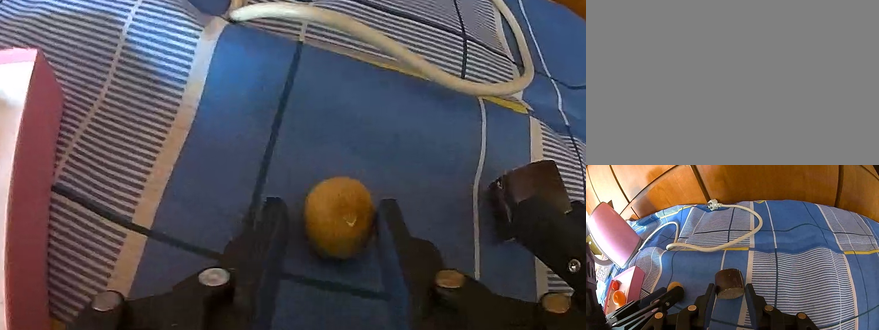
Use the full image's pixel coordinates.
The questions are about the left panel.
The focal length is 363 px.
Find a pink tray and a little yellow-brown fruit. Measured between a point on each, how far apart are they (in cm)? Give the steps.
Pink tray: pixel (39, 151), depth ≈ 9.6 cm
Little yellow-brown fruit: pixel (338, 217), depth ≈ 11.5 cm
Offset across the image ≈ 10.6 cm
Depth offset = 11.5 − 9.6 = 1.9 cm
Straight-line distance = √(offset across the image² + depth offset²) = √(10.6² + 1.9²) = 10.8 cm
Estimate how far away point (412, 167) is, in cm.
14.5
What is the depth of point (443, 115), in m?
0.16
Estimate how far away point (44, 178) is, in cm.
9.7
